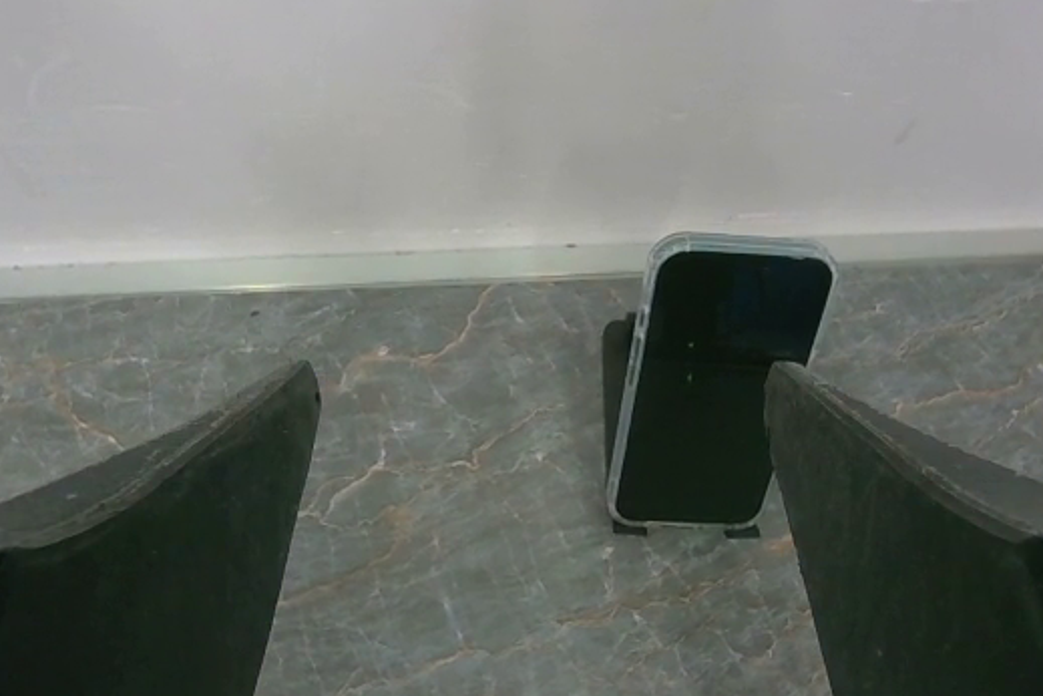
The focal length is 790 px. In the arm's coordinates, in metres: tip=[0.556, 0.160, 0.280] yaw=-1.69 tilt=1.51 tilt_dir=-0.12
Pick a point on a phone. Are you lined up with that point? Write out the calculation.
Phone: pixel (722, 383)
Where the gripper would land, going straight down: (509, 663)
Offset right in the image ≈ 0.084 m
Offset up in the image ≈ 0.089 m
Image right, in the arm's axes = (cos(yaw), sin(yaw)) = (cos(-1.69), sin(-1.69)) = (-0.119, -0.993)
Image up, in the arm's axes = (-sin(yaw), cos(yaw)) = (0.993, -0.119)
Move = offset right * image right + offset up * image up = 0.084 * (-0.119, -0.993) + 0.089 * (0.993, -0.119) = (0.078, -0.094) m
Goal = tip + move = (0.556, 0.160) + (0.078, -0.094) = (0.634, 0.066) m
Distance to move = sqrt(0.078^2 + (-0.094)^2) = 0.122 m
Lined up (within 0.02 m)? 0.122 >= 0.02, so no
